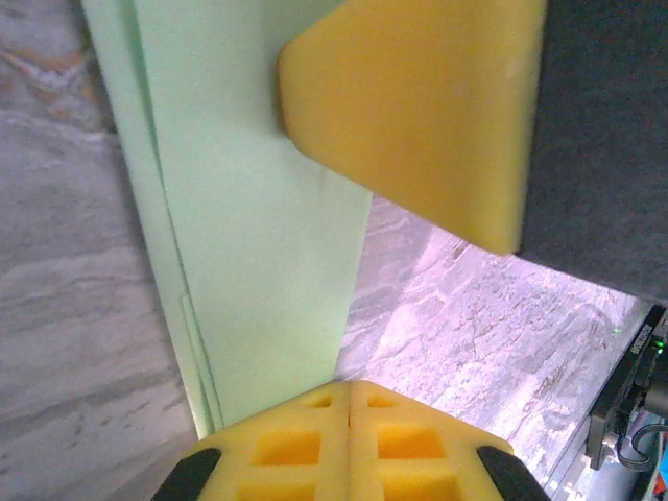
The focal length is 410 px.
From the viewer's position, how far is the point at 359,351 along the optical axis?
0.095 meters

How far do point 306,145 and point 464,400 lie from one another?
4.54 inches

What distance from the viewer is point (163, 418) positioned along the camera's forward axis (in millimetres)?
65

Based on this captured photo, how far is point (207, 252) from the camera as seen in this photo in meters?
0.063

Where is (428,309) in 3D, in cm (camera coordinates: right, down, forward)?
(2.4, 1.6, 11.1)

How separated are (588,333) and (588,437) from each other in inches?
5.15

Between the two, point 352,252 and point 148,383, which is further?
point 352,252

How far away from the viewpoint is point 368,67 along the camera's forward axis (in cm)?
4.9

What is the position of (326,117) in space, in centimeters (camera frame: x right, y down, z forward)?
(-0.2, -1.9, 5.7)

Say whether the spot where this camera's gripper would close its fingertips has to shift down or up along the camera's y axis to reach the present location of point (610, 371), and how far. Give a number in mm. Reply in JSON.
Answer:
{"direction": "down", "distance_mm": 56}

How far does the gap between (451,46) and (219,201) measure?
39 mm

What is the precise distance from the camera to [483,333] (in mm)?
139

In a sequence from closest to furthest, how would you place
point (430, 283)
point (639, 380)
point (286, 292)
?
point (286, 292) < point (430, 283) < point (639, 380)

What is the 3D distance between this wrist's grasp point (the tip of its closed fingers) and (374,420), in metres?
0.022

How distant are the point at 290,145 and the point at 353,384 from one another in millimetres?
51

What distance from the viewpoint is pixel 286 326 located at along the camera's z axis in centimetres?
7.7

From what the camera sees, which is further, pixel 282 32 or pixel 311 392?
pixel 311 392

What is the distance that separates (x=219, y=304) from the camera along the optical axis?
0.217 feet

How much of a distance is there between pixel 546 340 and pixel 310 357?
5.74 inches

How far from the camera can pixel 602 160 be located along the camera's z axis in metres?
0.039

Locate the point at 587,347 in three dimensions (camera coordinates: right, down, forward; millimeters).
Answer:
(148, 57, 242)

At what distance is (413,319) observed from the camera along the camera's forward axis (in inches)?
4.23

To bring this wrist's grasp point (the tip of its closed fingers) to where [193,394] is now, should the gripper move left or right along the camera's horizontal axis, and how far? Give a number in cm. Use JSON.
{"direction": "left", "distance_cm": 2.5}

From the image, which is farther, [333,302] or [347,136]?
[333,302]

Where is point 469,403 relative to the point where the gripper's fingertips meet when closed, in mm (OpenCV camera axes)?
(45, 19, 51)

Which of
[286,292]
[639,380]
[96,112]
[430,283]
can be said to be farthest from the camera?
[639,380]

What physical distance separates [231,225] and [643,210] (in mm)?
53
